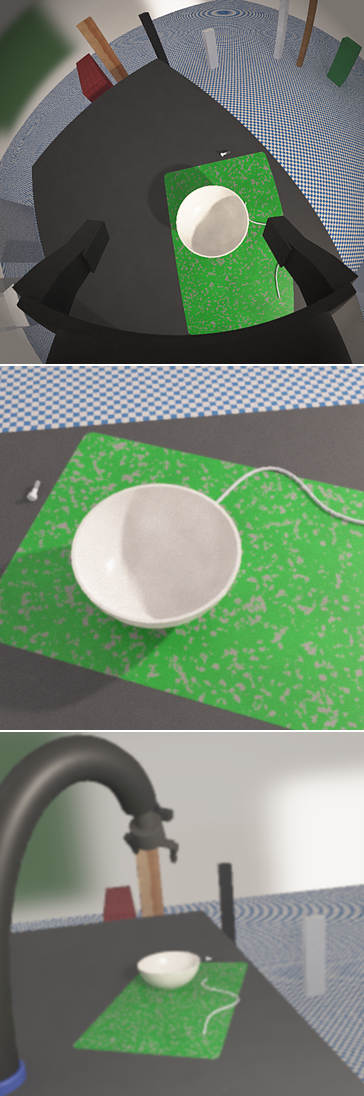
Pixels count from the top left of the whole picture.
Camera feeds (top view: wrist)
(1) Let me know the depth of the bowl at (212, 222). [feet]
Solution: 1.3 feet
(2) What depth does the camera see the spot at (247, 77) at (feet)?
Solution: 4.8 feet
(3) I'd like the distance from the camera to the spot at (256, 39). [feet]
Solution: 5.4 feet
